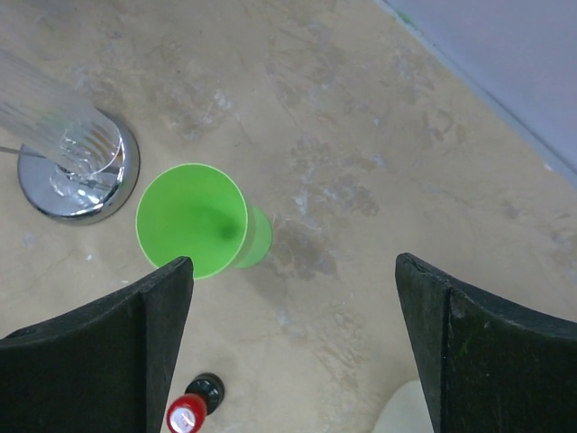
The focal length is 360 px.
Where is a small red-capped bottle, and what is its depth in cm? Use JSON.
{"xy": [187, 412], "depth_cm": 32.6}
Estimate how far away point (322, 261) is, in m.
0.409
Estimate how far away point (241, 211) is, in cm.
27.6
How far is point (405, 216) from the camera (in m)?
0.409
